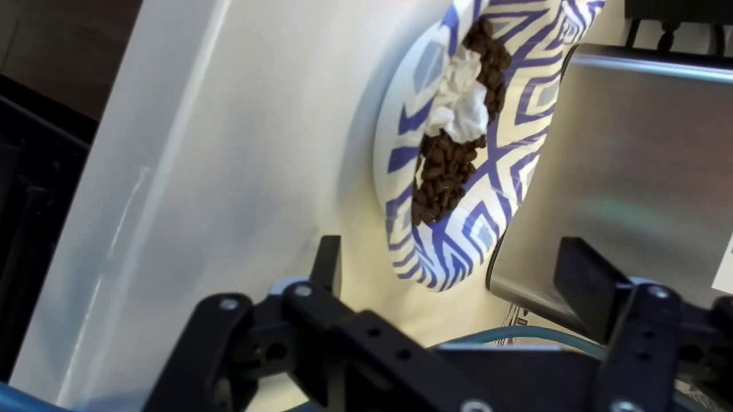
Depth to the point at (327, 97), please. Report lengths in m. Tell me briefly.
Its depth is about 0.153 metres.

If you measured from the camera, would the point at (363, 364) or the point at (274, 259) be closer? Tell me briefly.
The nearer one is the point at (363, 364).

What is the distance between the camera and the point at (542, 353), in m? Tell me briefly.
Maybe 0.093 metres.

If you measured straight from the point at (327, 97) to the point at (363, 364) with a ruler, what would you get, in m? Tell me briefly.
Close to 0.101 metres.

